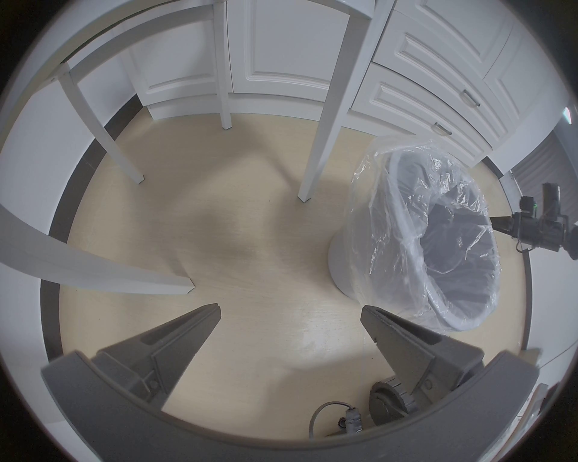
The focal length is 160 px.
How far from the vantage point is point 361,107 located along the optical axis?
421mm

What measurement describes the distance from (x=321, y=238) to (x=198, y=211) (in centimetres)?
29.8

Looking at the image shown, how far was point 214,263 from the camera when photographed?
0.30 metres

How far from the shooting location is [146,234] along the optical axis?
30.2cm

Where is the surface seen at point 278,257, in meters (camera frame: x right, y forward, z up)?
(-0.020, 0.324, -0.055)

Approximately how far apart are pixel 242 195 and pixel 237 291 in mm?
221

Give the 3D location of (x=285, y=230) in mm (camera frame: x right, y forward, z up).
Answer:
(-6, 346, 1)

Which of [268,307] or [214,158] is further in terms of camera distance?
[214,158]

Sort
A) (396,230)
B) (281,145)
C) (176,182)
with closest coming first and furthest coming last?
(396,230)
(176,182)
(281,145)

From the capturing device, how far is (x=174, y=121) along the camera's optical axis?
450 millimetres

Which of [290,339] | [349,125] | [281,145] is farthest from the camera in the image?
[349,125]

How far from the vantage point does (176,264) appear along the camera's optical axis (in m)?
0.29

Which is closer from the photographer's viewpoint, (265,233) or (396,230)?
(396,230)

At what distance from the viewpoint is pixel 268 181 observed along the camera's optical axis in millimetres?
387

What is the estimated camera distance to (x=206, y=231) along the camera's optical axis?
0.33 m

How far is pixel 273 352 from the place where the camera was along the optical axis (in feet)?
0.84

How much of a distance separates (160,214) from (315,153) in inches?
15.30

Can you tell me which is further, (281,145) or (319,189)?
(281,145)

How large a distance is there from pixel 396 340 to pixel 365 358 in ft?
1.10

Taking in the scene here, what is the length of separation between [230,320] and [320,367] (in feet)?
0.68

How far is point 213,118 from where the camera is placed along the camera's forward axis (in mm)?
466

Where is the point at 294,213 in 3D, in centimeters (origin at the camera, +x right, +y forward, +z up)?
(1.4, 36.3, 4.1)

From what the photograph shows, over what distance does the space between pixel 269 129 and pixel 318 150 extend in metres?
0.33
